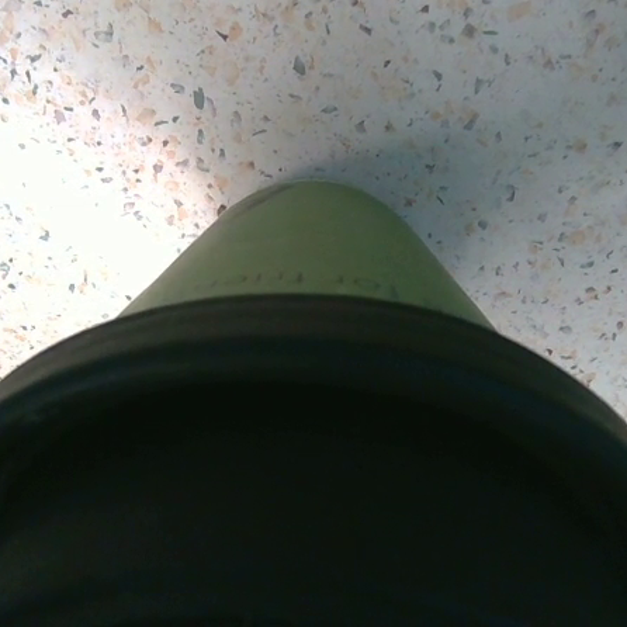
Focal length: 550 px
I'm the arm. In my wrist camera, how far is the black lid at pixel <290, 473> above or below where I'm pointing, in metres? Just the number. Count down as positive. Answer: -0.040
